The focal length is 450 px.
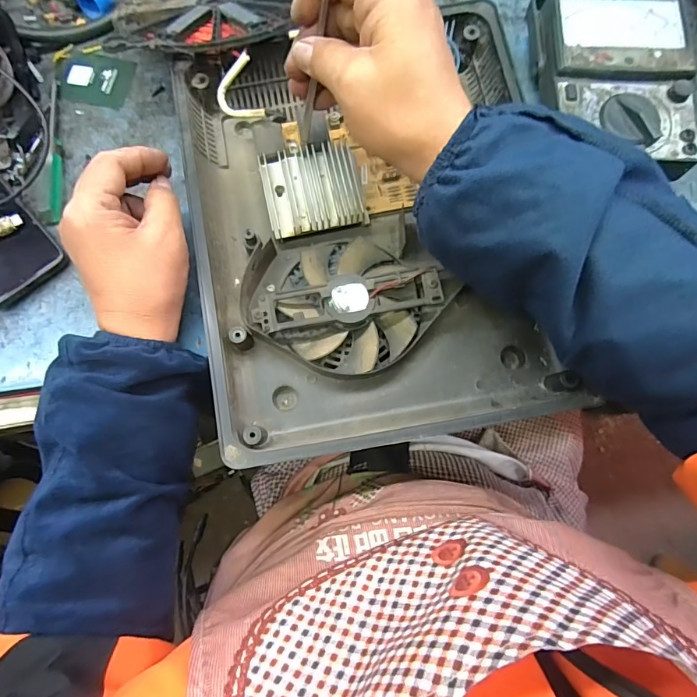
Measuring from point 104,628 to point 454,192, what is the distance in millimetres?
329

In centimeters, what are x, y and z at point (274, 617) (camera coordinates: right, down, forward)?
(-3.5, 12.7, 20.3)

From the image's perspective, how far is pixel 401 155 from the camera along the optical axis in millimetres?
283

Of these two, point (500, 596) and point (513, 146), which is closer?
point (500, 596)

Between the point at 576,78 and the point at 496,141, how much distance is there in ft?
0.64

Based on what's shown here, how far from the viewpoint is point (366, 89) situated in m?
0.27

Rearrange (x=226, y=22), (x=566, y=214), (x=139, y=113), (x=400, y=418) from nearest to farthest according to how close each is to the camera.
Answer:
(x=566, y=214)
(x=400, y=418)
(x=226, y=22)
(x=139, y=113)

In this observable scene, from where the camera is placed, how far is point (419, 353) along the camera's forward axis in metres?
0.35

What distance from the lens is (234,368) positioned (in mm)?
338

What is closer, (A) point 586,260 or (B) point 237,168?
(A) point 586,260

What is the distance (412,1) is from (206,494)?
3.467 feet

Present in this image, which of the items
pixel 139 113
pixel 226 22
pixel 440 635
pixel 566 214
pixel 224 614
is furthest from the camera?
pixel 139 113

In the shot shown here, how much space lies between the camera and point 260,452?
30.6cm

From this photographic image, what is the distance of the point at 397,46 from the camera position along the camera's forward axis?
0.26 metres

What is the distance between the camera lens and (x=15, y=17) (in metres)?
0.45

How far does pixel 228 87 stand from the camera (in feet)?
1.24

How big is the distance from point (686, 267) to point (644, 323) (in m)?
0.03

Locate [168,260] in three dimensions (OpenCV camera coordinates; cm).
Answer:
(-12.3, -5.9, 30.3)

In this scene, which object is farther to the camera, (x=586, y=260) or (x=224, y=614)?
(x=586, y=260)

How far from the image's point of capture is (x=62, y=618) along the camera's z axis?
0.24m

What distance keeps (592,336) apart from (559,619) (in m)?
0.17

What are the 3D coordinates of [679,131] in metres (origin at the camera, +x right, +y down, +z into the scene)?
(0.264, -0.172, 0.385)

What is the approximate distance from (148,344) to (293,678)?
218mm
